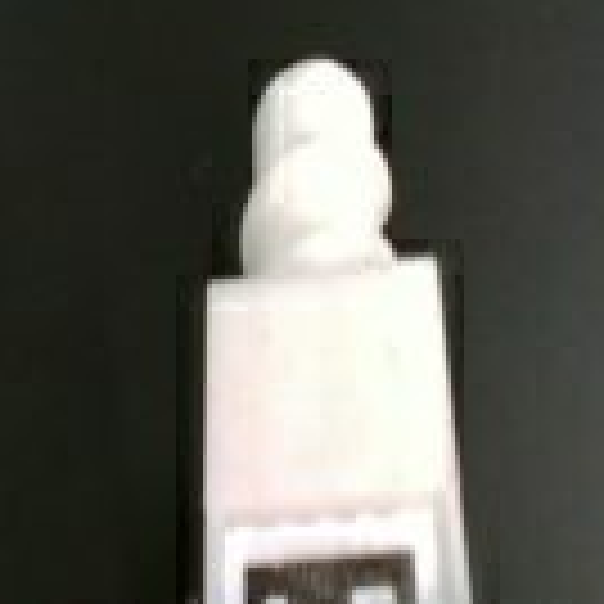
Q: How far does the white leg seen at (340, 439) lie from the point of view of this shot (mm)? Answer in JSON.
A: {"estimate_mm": 77}
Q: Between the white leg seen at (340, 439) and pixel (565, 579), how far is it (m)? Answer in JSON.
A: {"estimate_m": 0.054}
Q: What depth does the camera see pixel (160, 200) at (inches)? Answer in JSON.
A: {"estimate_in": 5.4}
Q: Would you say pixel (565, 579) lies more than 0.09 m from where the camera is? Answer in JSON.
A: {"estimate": true}
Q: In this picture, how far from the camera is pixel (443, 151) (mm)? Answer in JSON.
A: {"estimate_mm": 138}
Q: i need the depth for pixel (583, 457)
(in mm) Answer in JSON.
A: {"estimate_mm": 118}
